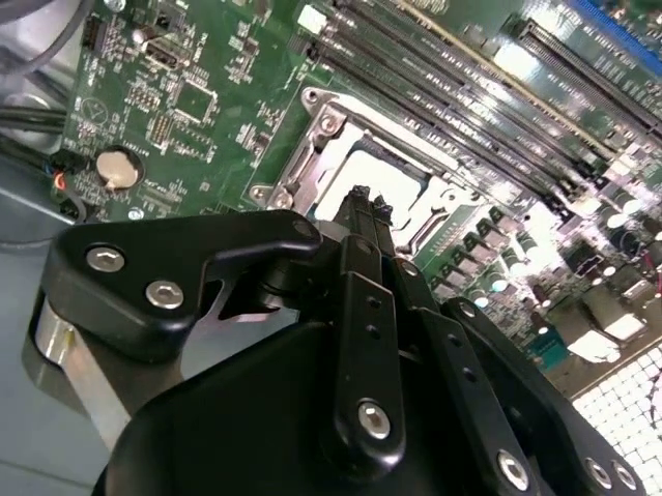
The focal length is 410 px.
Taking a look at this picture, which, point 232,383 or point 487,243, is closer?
point 232,383

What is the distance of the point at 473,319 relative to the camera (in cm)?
11.4

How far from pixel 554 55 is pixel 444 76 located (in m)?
0.042

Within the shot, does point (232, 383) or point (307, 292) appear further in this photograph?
point (307, 292)

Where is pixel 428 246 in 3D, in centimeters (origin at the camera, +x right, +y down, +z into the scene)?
(5.3, -0.1, 22.5)

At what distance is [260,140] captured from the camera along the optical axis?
7.66 inches

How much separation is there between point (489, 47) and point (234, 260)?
0.144m

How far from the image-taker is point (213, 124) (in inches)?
7.56

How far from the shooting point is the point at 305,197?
0.666ft

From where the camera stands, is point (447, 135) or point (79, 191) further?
point (79, 191)

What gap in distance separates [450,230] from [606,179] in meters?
0.073

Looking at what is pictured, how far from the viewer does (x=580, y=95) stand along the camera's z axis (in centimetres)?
17.8

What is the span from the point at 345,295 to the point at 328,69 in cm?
12.2

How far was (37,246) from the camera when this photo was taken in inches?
7.57

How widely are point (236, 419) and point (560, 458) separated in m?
0.064

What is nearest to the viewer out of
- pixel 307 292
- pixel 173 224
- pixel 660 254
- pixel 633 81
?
pixel 173 224

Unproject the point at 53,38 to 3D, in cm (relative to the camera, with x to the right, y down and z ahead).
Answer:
(-12.8, -9.7, 18.6)

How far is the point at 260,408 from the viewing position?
0.064 m

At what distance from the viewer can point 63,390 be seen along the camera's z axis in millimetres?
79

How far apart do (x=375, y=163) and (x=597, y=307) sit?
151mm

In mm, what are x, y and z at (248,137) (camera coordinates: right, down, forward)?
(-39, -53, 195)

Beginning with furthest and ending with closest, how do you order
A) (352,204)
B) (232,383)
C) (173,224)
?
(352,204)
(173,224)
(232,383)

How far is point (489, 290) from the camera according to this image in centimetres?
23.8
